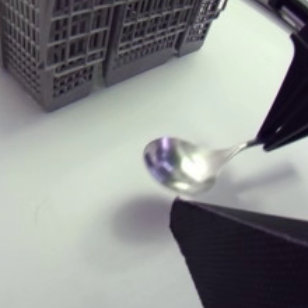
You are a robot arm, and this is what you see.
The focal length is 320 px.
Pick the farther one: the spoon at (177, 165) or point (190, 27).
Point (190, 27)
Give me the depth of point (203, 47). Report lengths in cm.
Around 36.0 cm
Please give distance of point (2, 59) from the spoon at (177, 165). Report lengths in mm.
Around 168 mm
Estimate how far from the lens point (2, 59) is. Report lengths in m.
Around 0.234 m
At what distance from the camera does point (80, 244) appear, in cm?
Around 19.4 cm
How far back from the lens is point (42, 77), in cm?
Around 20.7 cm
